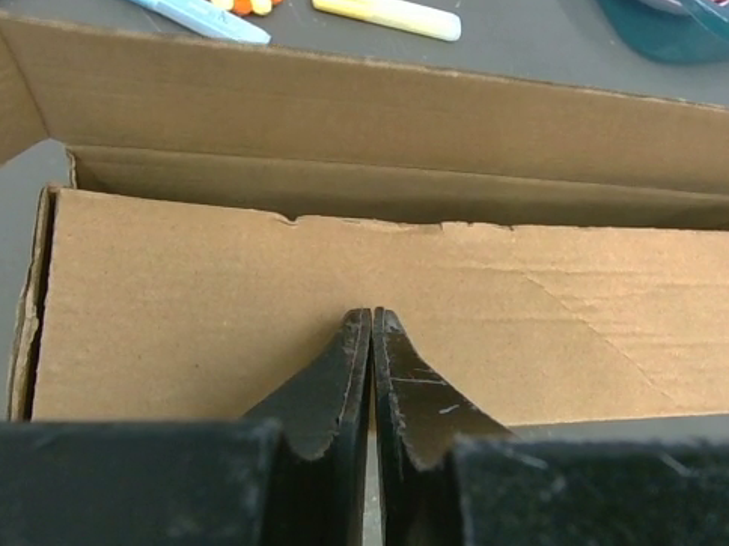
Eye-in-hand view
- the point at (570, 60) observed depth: 499 mm
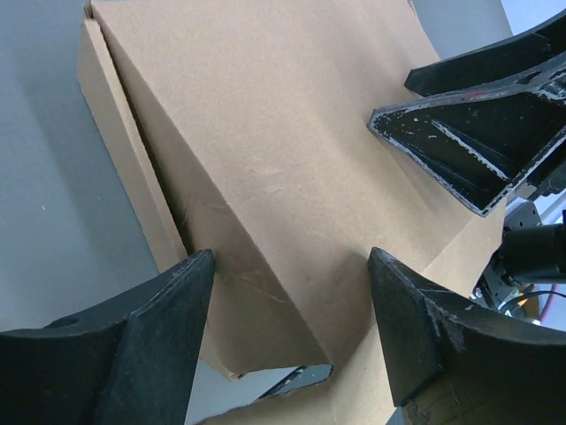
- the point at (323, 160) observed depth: 172 mm
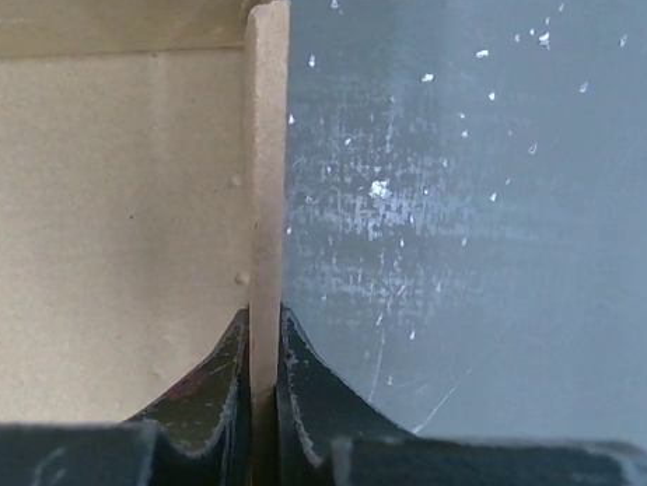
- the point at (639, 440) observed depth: 187 mm
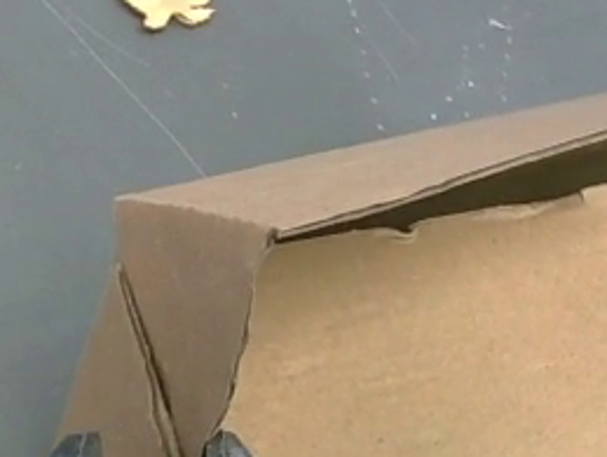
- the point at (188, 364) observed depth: 151 mm
